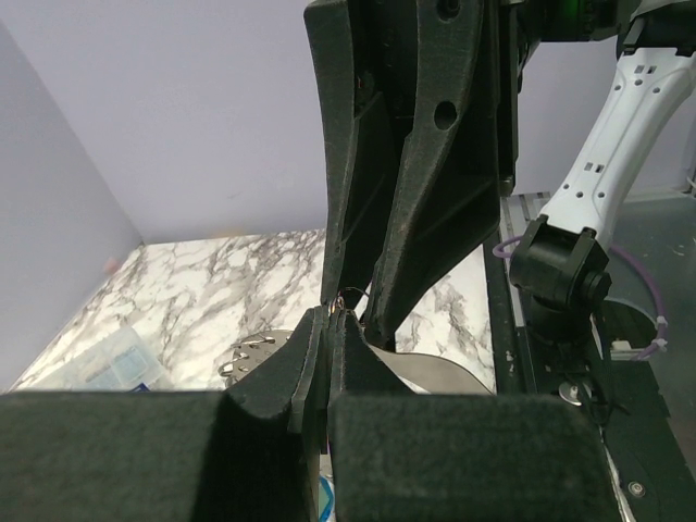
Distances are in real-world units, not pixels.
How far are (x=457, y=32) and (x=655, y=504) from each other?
41.1 cm

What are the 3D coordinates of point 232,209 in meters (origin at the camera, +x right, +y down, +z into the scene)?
(-0.239, -0.114, 0.852)

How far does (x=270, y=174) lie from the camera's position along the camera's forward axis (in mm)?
787

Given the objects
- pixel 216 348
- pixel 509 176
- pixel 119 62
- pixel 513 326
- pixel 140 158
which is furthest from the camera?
pixel 140 158

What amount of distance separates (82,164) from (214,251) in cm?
30.0

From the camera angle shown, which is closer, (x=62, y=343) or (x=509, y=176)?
(x=509, y=176)

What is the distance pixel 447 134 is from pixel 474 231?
5.5 centimetres

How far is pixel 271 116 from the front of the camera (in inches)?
28.30

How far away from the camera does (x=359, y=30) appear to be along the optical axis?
15.9 cm

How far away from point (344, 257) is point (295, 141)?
0.618 metres

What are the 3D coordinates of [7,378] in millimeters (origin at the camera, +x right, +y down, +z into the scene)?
(-535, 175, 655)

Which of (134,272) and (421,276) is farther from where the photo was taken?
(134,272)

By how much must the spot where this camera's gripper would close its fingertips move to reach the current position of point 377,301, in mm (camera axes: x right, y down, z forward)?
(16, -6, 6)

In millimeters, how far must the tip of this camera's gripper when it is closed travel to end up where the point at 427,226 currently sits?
50

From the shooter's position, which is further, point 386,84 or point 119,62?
point 119,62

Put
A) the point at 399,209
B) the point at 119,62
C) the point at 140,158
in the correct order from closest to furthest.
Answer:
the point at 399,209
the point at 119,62
the point at 140,158

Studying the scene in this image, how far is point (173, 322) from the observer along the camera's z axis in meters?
0.682

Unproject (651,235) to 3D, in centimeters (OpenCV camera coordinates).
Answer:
(42.2, -4.3, 59.3)

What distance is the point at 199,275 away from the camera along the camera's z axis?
0.771 metres

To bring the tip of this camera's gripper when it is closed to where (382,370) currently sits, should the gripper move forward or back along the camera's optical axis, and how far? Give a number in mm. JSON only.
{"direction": "back", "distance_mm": 59}

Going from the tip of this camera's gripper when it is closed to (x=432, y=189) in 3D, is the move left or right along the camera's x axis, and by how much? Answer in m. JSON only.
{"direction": "right", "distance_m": 0.036}

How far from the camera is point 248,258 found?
0.782 m

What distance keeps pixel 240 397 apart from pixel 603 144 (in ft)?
1.469

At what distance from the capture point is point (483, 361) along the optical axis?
498 mm

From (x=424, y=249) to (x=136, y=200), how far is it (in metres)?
0.865

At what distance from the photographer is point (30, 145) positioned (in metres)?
0.711

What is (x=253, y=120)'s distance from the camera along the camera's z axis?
0.727 m
